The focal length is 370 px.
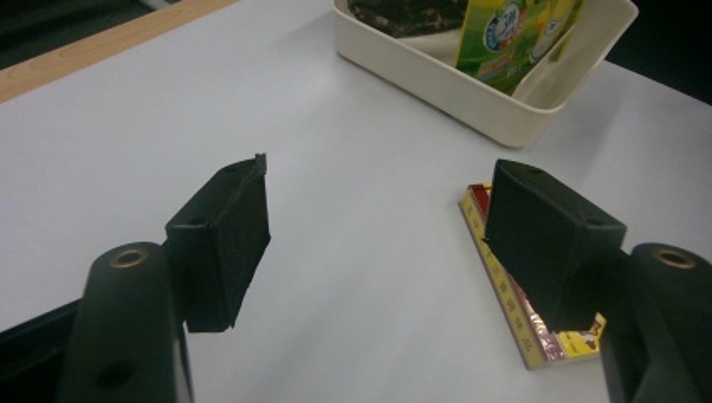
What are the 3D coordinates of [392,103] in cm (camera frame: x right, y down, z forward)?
(3.4, -9.2, 33.9)

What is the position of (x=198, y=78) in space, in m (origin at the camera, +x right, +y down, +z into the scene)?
(-0.142, -0.112, 0.329)

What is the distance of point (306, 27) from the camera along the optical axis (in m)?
0.397

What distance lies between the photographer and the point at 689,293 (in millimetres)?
61

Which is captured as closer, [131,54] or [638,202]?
[638,202]

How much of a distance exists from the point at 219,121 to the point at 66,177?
4.41 inches

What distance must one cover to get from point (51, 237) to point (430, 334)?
0.788 feet

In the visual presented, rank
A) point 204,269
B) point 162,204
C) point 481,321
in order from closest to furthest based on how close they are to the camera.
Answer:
1. point 204,269
2. point 481,321
3. point 162,204

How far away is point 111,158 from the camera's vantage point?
0.265 m

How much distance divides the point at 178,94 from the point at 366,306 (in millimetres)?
241

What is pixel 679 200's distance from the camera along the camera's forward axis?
30.8 cm

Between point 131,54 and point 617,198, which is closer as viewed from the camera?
point 617,198

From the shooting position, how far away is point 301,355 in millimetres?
201

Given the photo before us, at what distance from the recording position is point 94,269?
69 millimetres

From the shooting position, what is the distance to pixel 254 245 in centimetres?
9.4

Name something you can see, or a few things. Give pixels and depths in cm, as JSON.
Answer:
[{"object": "bin", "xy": [471, 93], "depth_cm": 29.5}]

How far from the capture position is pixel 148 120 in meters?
0.292

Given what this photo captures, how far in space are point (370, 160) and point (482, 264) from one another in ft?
0.381
